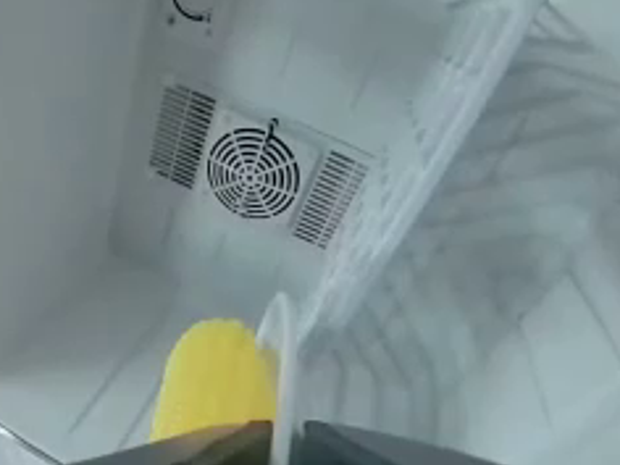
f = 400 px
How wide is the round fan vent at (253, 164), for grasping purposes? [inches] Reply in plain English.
From the image, the width of the round fan vent at (253, 164) is estimated at 3.1 inches.
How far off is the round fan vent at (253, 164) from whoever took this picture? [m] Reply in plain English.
The z-distance from the camera to the round fan vent at (253, 164) is 0.322 meters.
